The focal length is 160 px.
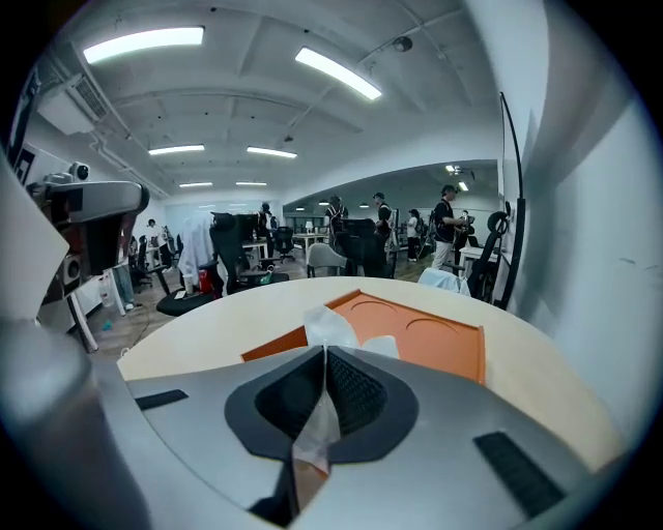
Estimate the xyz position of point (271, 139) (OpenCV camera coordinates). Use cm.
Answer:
(-161.3, -361.5, 355.1)

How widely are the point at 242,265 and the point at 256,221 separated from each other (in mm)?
1502

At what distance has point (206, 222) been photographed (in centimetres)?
121.6

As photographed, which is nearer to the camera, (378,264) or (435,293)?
(435,293)

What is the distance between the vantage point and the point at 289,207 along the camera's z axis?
5.452m

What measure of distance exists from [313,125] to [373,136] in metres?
1.478

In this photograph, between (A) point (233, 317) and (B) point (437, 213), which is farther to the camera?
(B) point (437, 213)

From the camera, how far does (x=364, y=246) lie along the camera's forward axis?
143.3 cm

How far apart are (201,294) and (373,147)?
4.100 m

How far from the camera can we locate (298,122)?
2886 mm

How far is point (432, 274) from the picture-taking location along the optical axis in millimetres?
1052

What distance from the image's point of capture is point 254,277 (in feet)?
3.747

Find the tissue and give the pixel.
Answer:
[329,329]

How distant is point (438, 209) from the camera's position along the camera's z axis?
196.1 centimetres

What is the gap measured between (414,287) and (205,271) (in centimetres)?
155.5

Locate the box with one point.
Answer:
(414,336)

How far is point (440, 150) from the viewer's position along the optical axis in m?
1.975

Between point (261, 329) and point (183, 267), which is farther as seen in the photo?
point (183, 267)

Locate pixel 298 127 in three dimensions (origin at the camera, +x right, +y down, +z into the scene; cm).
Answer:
(-74.9, -346.7, 309.8)
